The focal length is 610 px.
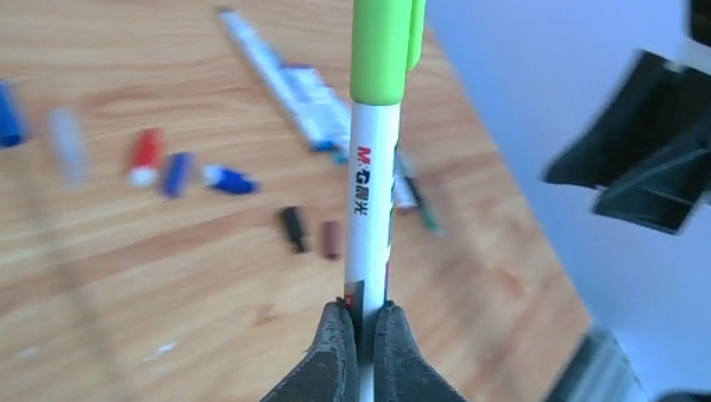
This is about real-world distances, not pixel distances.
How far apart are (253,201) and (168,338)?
0.418 feet

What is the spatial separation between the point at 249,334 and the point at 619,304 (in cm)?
61.4

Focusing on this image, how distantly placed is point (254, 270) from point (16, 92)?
169 millimetres

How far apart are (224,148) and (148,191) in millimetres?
79

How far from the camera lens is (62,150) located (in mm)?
332

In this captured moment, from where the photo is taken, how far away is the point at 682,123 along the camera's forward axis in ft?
1.335

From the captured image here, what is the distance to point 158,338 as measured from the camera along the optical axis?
1.060 feet

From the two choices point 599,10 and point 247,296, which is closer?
point 247,296

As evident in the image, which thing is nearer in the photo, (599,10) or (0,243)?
(0,243)

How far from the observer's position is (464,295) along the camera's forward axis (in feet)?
1.882

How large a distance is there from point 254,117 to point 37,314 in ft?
0.766

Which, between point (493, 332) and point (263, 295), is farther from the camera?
point (493, 332)

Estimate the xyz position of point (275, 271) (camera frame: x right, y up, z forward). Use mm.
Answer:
(-54, -49, 411)

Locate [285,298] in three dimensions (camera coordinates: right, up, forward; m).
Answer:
(-0.047, -0.066, 0.405)

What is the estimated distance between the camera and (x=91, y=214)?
332 millimetres

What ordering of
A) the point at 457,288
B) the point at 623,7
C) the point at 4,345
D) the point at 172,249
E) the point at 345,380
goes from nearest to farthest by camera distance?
the point at 345,380 → the point at 4,345 → the point at 172,249 → the point at 457,288 → the point at 623,7

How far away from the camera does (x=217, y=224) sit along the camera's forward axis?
1.292ft

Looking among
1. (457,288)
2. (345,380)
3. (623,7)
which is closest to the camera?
(345,380)

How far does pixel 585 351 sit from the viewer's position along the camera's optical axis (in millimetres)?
744

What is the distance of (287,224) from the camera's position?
1.416ft

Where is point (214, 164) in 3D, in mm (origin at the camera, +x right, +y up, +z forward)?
(-96, 24, 417)

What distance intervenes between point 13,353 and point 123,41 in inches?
8.86

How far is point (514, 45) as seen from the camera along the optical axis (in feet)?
2.724
